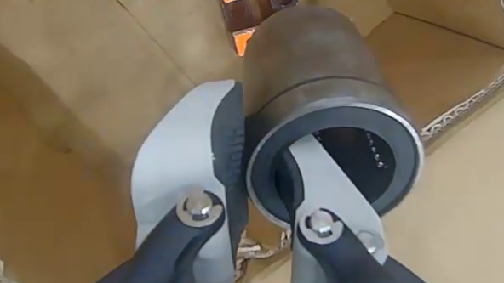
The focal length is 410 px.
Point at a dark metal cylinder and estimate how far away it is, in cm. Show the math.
Pixel: (312, 78)
Edges: (247, 115), (403, 110)
Apparent size = sqrt((403 - 247)**2 + (115 - 110)**2) = 156 px
Real size ~ 4.8 cm
Depth = focal length * real size / apparent size = 410 * 4.8 / 156 = 12.6 cm
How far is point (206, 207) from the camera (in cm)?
9.0
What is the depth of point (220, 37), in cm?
33.8
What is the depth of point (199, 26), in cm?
33.1
